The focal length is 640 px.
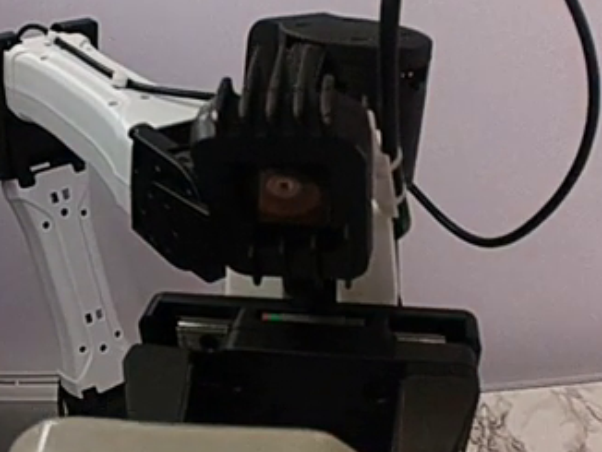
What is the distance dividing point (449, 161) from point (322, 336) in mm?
579

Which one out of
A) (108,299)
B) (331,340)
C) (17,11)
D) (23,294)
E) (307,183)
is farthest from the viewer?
(23,294)

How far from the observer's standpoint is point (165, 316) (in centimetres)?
19.0

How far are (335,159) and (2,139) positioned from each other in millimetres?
390

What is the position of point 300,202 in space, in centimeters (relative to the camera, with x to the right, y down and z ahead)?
(0.0, -0.5, 14.1)

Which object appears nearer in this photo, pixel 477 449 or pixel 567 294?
pixel 477 449

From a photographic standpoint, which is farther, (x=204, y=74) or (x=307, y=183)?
(x=204, y=74)

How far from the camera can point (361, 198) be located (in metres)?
0.139

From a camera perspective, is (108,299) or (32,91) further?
(108,299)

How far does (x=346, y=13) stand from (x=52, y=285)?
409mm

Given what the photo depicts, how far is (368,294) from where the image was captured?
8.18 inches

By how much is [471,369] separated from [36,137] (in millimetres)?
398

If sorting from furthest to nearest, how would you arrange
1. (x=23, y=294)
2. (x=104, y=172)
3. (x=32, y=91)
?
(x=23, y=294)
(x=32, y=91)
(x=104, y=172)

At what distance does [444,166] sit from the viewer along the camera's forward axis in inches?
28.39

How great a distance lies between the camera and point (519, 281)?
2.552 ft

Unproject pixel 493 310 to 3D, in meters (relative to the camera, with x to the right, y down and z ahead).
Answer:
(0.249, 0.105, 0.790)

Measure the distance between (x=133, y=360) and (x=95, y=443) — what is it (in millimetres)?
102

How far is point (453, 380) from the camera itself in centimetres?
15.7

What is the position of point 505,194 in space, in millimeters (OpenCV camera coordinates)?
(245, -40, 739)

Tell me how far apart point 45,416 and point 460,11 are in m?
0.677

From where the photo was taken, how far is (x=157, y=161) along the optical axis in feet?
0.968

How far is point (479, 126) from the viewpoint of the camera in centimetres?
70.9

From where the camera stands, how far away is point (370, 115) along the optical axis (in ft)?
0.435
